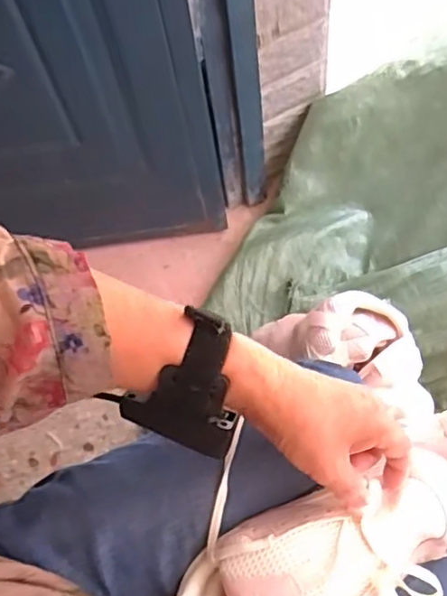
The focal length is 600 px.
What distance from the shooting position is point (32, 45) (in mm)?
796

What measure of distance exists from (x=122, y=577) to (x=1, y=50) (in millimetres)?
620

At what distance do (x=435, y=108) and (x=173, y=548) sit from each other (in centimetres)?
81.4

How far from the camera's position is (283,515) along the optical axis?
39.6 centimetres

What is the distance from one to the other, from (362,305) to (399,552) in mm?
329

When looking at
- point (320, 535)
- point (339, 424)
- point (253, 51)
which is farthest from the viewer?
point (253, 51)

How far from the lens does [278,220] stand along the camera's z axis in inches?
42.40

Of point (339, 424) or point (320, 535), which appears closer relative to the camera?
point (339, 424)

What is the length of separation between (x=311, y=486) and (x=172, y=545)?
107 mm

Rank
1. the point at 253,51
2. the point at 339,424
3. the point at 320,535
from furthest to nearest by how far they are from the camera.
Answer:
the point at 253,51 > the point at 320,535 > the point at 339,424

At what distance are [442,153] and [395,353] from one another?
0.487m

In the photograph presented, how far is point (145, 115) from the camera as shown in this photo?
900mm

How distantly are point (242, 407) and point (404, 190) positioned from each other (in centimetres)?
76.4

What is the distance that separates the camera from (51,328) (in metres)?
0.302

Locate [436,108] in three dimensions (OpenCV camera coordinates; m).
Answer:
(0.331, -0.278, 0.968)

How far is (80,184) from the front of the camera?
0.951m

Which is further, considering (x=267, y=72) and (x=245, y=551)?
(x=267, y=72)

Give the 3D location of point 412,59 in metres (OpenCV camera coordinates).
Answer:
(0.289, -0.343, 0.970)

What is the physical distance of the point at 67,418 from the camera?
3.187 feet

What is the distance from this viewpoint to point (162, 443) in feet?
1.441

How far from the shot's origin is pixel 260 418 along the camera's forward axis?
1.087 ft

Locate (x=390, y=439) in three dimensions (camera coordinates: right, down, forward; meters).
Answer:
(0.103, 0.087, 0.350)
